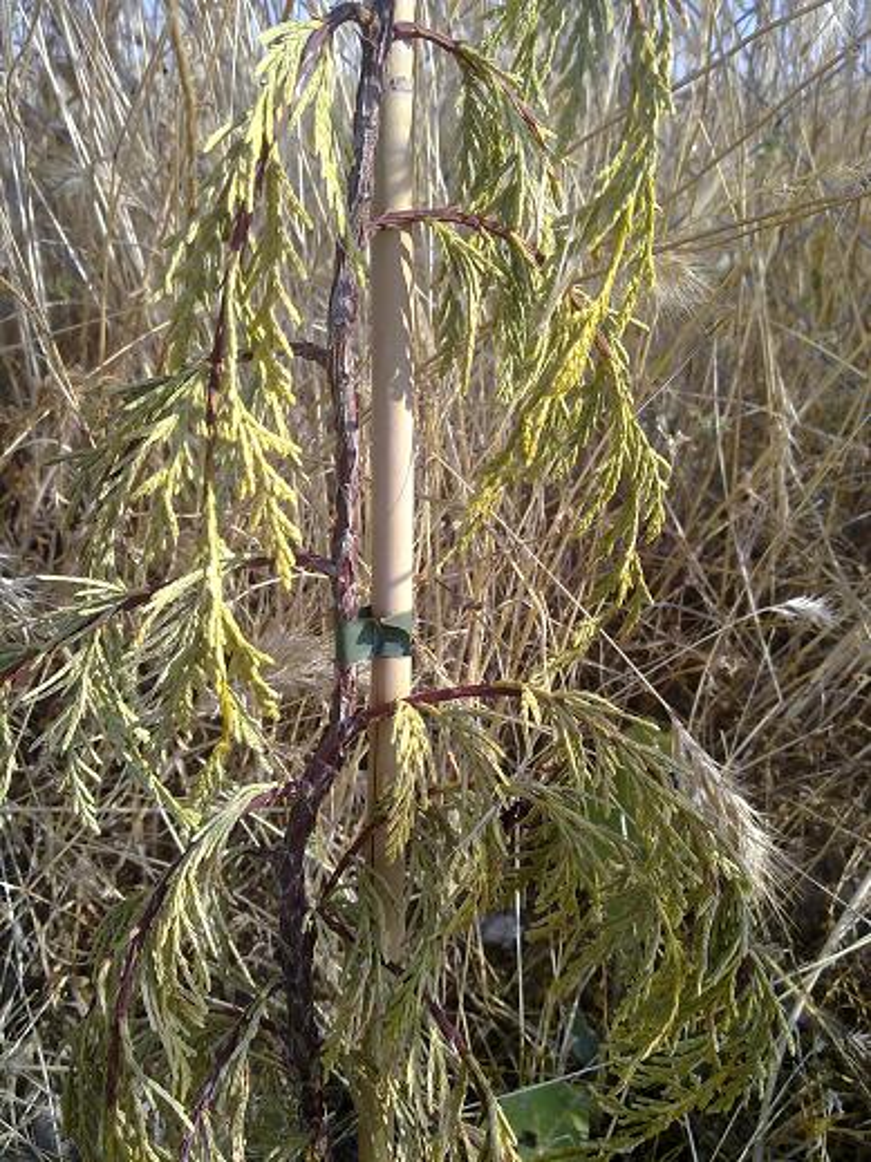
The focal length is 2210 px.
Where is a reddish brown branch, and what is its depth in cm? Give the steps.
Position in the image: (473, 66)
Endpoints: (399, 21), (542, 130)
Span in pixels = sqrt((542 - 399)^2 + (130 - 21)^2) = 180 px
Actual span ≈ 8.2 cm
Distance from the camera = focal length * actual span / span in pixels = 2210 * 8.2 / 180 = 100.7 cm
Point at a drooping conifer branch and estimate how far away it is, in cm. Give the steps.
Position in the image: (457, 220)
Endpoints: (375, 218), (542, 254)
Span in pixels = sqrt((542 - 375)^2 + (254 - 218)^2) = 171 px
Actual span ≈ 7.9 cm
Distance from the camera = focal length * actual span / span in pixels = 2210 * 7.9 / 171 = 102.1 cm
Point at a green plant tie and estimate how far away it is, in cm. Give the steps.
Position in the image: (375, 636)
Endpoints: (336, 643), (413, 628)
Span in pixels = sqrt((413 - 336)^2 + (643 - 628)^2) = 78 px
Actual span ≈ 3.8 cm
Distance from the camera = focal length * actual span / span in pixels = 2210 * 3.8 / 78 = 107.7 cm
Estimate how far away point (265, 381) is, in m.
0.97
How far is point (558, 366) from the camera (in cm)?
100.4
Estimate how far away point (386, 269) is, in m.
1.03
